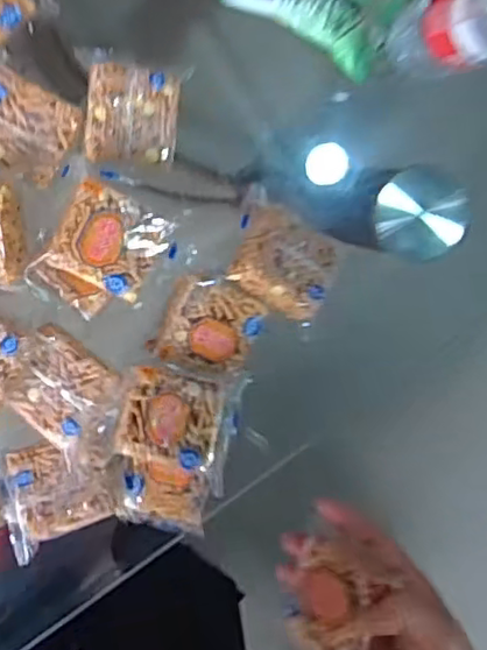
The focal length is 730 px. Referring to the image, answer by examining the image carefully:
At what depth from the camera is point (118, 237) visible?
48.4 cm

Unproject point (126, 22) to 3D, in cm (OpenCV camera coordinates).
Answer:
(-16.4, -42.4, 96.5)

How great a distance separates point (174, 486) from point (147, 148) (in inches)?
9.88

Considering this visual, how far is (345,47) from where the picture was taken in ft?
1.73

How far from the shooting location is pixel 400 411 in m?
1.62

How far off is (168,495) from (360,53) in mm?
357

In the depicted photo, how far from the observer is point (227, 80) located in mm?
1000

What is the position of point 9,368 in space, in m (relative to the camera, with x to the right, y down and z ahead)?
(-0.157, 0.028, 0.484)

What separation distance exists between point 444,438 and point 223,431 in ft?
3.76

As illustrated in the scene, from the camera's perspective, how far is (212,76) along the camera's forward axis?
990 millimetres

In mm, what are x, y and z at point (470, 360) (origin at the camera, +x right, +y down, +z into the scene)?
(440, 59, 1545)

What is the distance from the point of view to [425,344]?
1557mm

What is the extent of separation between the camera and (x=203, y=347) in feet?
1.80

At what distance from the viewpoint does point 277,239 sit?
0.54m

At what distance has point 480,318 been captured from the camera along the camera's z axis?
4.966ft
